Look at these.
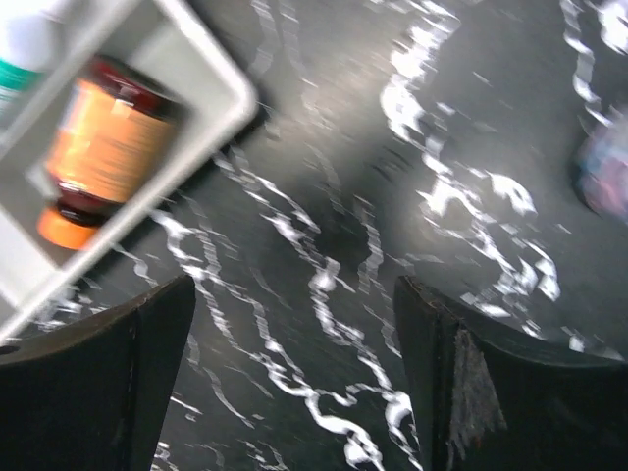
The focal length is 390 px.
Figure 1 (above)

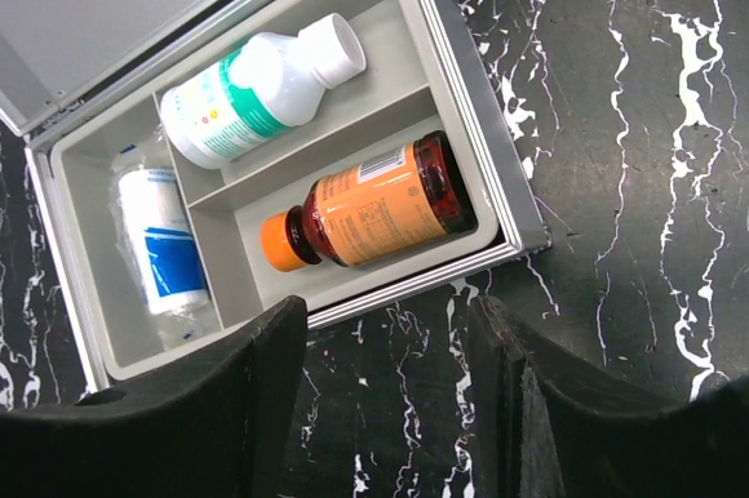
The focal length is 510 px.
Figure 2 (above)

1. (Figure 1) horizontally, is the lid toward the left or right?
Left
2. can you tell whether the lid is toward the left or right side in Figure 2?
Left
